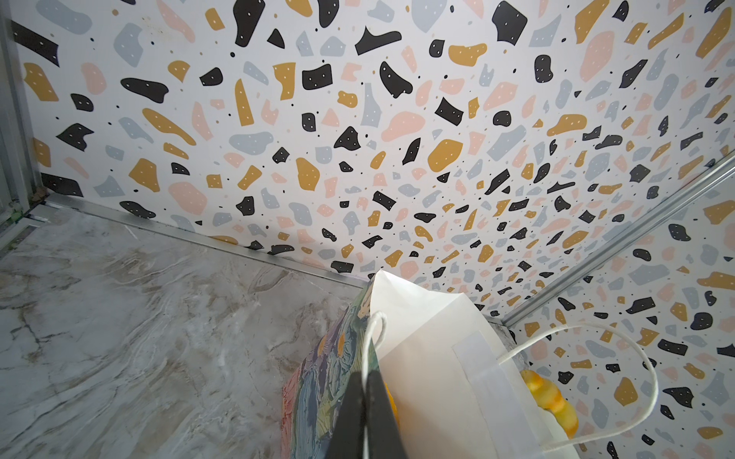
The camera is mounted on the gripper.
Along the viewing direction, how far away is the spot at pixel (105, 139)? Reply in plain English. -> It's 14 in away.
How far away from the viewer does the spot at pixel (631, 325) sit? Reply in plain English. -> The depth is 27 in.
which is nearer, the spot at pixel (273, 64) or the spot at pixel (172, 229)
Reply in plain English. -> The spot at pixel (273, 64) is closest.
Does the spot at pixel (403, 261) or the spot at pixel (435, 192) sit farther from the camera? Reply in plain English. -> Probably the spot at pixel (403, 261).
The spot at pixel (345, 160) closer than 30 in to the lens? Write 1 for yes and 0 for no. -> 1
